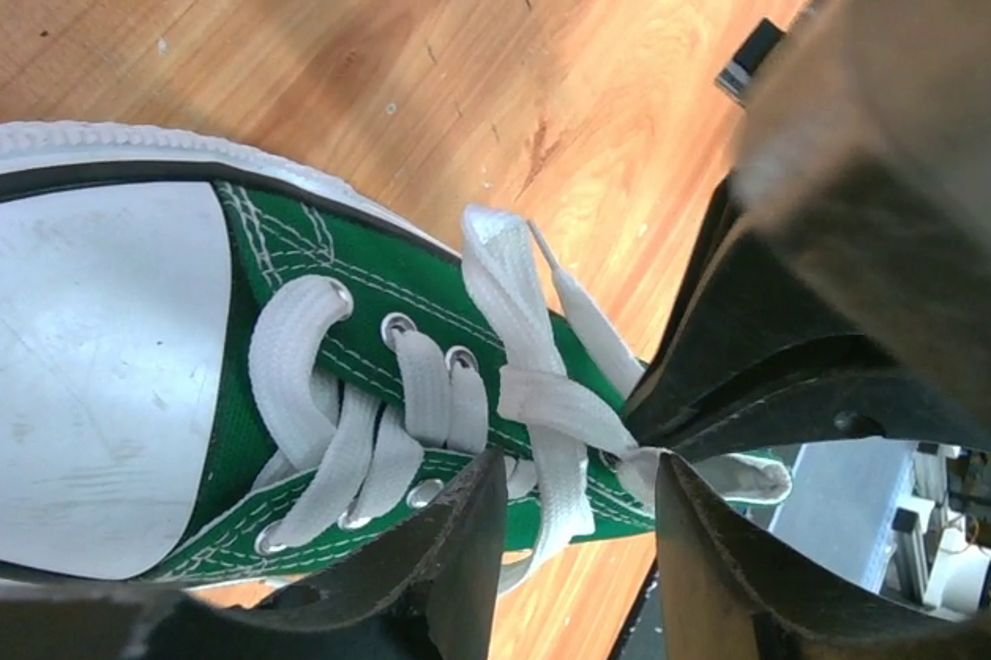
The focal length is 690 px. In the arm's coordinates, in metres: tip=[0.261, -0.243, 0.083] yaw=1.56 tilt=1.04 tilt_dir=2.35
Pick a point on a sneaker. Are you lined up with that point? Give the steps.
Sneaker: pixel (218, 365)
Where the gripper would land if it went straight down: (576, 462)
Gap right in the image ≈ -0.059 m
Gap up in the image ≈ 0.026 m
Image right, in the arm's axes = (cos(yaw), sin(yaw)) = (cos(1.56), sin(1.56)) = (0.011, 1.000)
Image up, in the arm's axes = (-sin(yaw), cos(yaw)) = (-1.000, 0.011)
Move = gap right × image right + gap up × image up = -0.059 × (0.011, 1.000) + 0.026 × (-1.000, 0.011) = (-0.027, -0.059) m
Goal = tip + move = (0.261, -0.243) + (-0.027, -0.059) = (0.234, -0.302) m
Length of the move = √((-0.027)² + (-0.059)²) = 0.065 m
Lined up (within 0.02 m)? 0.065 ≥ 0.02, so no
